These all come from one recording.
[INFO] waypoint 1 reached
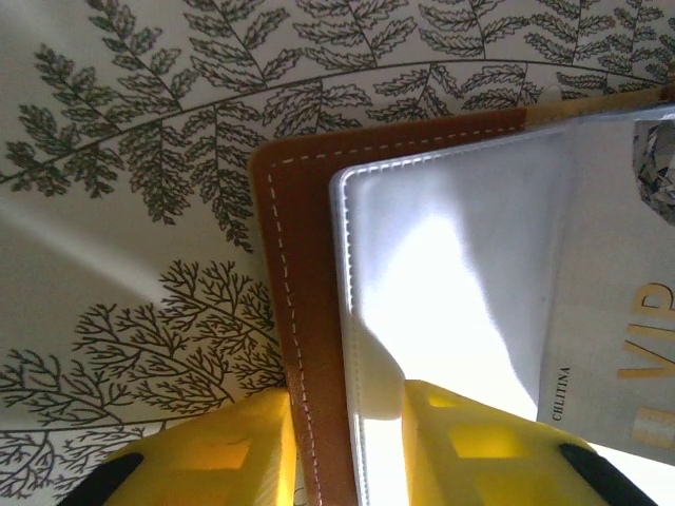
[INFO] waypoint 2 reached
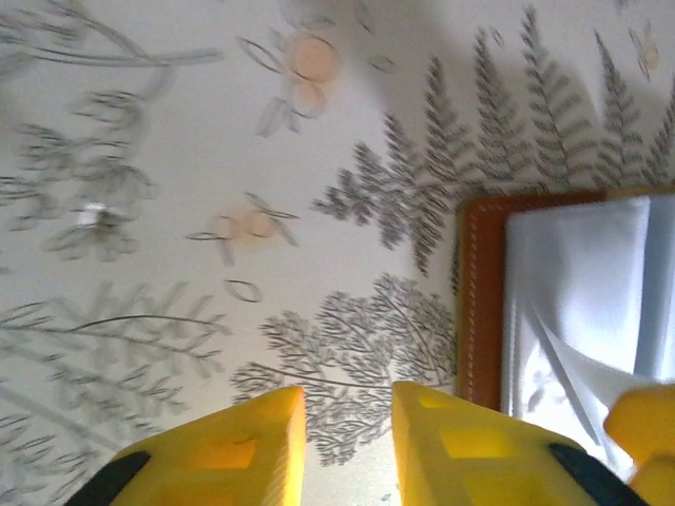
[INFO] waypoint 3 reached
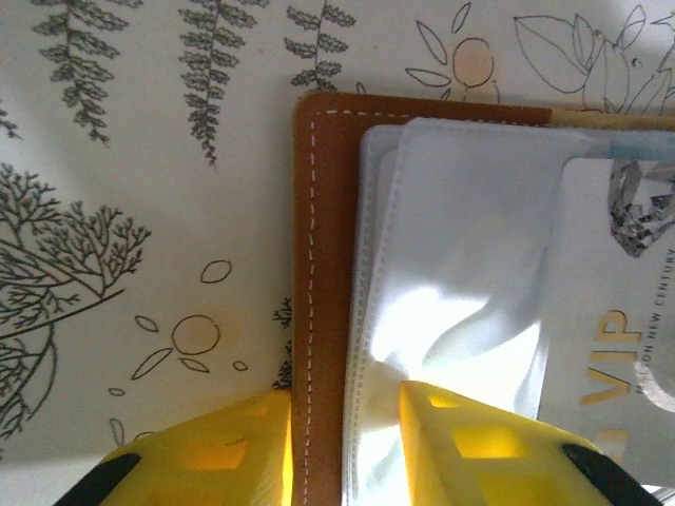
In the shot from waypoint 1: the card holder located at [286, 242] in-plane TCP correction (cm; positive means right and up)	[-1.2, 3.9]
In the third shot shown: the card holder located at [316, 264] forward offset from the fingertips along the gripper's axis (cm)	0.7
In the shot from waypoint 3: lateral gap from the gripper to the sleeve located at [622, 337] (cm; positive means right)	7.0
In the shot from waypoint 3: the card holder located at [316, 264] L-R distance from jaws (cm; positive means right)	-0.7
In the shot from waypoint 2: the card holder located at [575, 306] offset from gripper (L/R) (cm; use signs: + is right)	7.5
